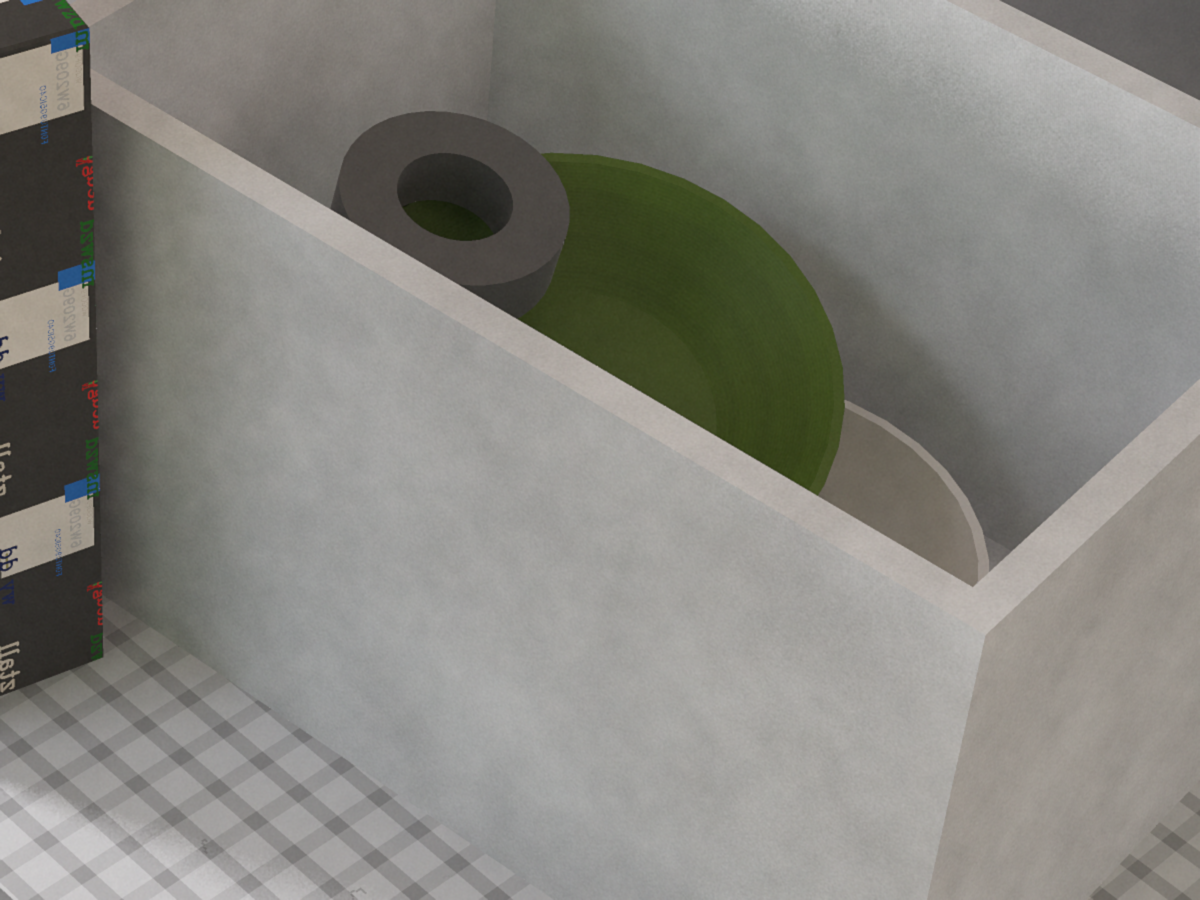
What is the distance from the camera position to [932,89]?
3.064ft

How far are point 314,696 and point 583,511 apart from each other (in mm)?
145

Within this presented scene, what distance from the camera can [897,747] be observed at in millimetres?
778

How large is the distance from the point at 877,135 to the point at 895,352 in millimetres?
71

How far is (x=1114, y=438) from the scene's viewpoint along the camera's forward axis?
0.956 meters

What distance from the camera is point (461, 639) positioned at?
2.839 ft

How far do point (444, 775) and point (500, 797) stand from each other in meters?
0.019

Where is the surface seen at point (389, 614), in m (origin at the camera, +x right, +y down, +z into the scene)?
(-0.053, 0.042, 0.880)

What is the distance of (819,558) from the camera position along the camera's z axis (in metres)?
0.762

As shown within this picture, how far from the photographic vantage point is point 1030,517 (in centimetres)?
99.3

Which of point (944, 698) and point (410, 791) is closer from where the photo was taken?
point (944, 698)

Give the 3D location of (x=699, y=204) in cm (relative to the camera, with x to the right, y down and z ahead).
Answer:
(2.8, -6.9, 97.1)

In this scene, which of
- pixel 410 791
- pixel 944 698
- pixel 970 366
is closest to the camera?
pixel 944 698

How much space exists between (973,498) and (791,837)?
210 millimetres

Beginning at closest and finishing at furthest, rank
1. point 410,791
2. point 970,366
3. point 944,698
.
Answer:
point 944,698 < point 410,791 < point 970,366

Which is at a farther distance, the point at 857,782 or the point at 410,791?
the point at 410,791

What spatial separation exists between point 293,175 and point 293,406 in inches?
5.57

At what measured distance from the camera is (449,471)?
833mm

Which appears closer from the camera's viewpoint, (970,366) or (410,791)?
(410,791)

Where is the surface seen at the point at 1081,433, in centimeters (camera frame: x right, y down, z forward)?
(13.4, -0.5, 96.3)

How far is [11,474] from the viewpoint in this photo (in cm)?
88.3

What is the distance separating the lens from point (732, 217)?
3.178ft

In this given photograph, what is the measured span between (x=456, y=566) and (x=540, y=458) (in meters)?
0.055
